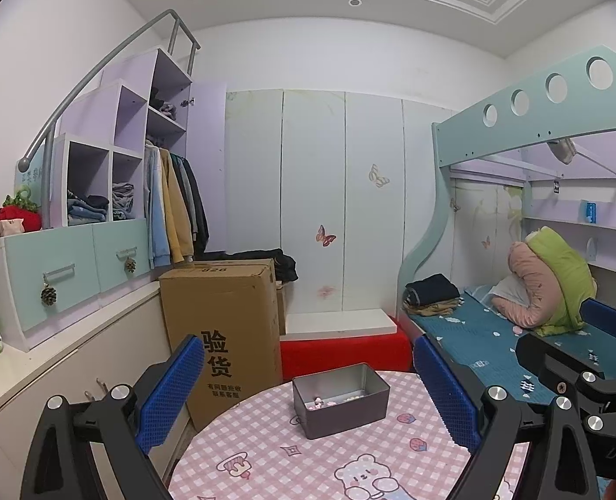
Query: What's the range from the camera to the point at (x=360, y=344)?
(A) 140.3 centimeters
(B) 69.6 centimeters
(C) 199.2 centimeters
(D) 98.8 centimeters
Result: (A)
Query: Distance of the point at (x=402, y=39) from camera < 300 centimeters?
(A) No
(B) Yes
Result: (B)
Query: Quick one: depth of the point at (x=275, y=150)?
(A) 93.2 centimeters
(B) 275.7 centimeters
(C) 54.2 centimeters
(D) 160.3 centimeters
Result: (D)
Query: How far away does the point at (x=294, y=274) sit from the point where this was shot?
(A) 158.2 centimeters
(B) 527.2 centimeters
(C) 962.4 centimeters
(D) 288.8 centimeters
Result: (A)
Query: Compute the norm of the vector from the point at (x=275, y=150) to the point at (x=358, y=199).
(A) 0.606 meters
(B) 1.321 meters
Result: (A)
